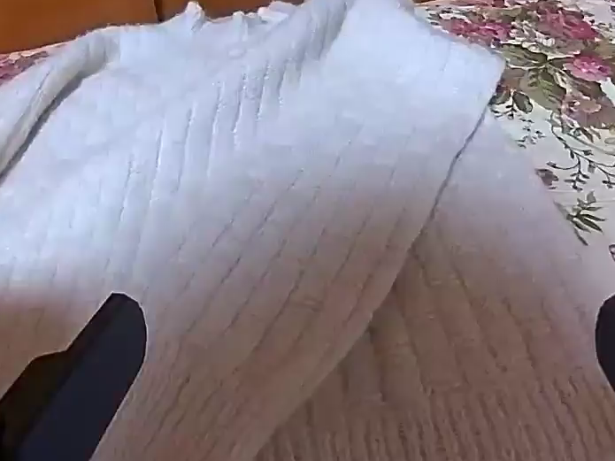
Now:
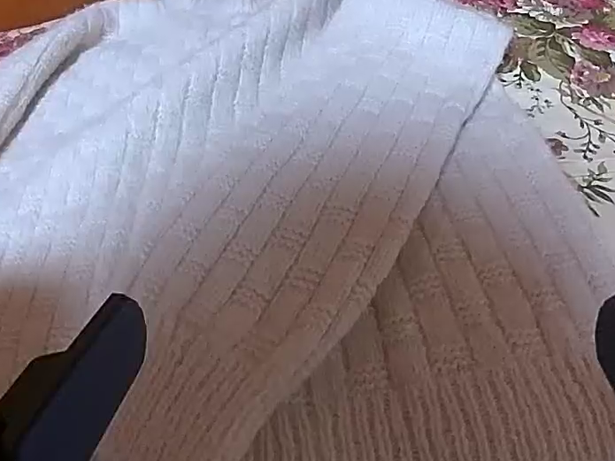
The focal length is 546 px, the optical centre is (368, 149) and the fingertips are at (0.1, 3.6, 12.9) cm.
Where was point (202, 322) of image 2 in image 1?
[205, 346]
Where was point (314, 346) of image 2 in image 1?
[314, 369]
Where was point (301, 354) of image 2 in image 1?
[301, 377]
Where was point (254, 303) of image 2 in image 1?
[255, 328]
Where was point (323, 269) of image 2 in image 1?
[321, 295]
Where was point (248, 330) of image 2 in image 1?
[249, 354]
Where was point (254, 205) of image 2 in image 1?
[255, 234]
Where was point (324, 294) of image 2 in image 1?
[322, 319]
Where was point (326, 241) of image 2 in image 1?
[325, 268]
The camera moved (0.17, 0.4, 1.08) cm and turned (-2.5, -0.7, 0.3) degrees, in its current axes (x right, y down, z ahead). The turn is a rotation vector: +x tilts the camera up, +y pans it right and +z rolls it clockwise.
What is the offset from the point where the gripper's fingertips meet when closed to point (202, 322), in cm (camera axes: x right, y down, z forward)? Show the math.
Match in image 1: (205, 346)
Lens distortion: too large to triangulate
Depth ≈ 20.2 cm
Right of the camera ≈ -6.6 cm
Down from the camera ≈ 6.9 cm
Offset = (right, down, depth) − fingertips = (-6.6, 6.9, 20.2) − (0.1, 3.6, 12.9) = (-6.7, 3.3, 7.3) cm
Would the fingertips close on that exact spot? no
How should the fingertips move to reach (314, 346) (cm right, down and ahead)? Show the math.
Match in image 1: (314, 369)
Lens distortion: too large to triangulate
Depth ≈ 19.7 cm
Right of the camera ≈ -2.0 cm
Down from the camera ≈ 7.5 cm
Offset = (right, down, depth) − fingertips = (-2.0, 7.5, 19.7) − (0.1, 3.6, 12.9) = (-2.1, 3.9, 6.8) cm
Would the fingertips close on that exact spot? no
